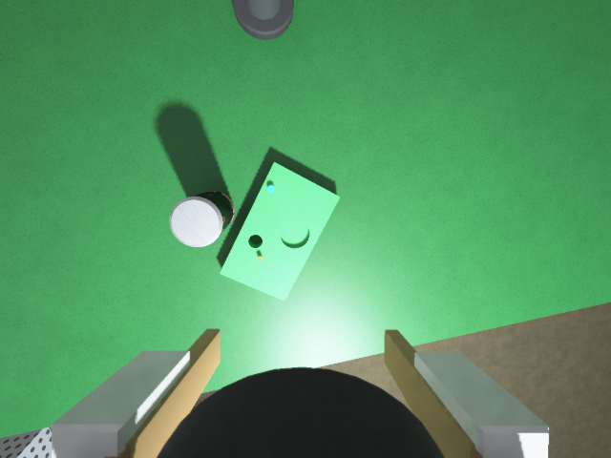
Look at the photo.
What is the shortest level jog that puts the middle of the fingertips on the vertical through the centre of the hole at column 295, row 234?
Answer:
approximately 2.9 centimetres
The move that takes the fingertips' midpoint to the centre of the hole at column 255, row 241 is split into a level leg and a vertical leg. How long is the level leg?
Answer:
approximately 5.2 centimetres
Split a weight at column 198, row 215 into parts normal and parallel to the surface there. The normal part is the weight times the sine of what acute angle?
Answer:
approximately 90 deg
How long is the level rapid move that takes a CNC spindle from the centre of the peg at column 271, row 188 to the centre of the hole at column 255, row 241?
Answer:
approximately 9.2 centimetres
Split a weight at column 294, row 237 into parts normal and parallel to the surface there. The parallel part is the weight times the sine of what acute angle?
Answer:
approximately 0 deg
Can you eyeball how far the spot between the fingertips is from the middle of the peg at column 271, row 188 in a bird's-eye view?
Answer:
approximately 6.1 centimetres
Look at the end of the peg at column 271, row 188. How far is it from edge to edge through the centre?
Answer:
approximately 1.1 centimetres
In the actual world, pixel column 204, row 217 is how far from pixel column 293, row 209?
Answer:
approximately 15.5 centimetres
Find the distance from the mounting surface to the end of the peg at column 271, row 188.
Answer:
approximately 0.7 centimetres
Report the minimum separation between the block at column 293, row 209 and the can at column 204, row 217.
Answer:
approximately 2.0 centimetres
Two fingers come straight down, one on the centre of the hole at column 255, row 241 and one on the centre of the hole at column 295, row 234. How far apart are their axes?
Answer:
approximately 6.7 centimetres
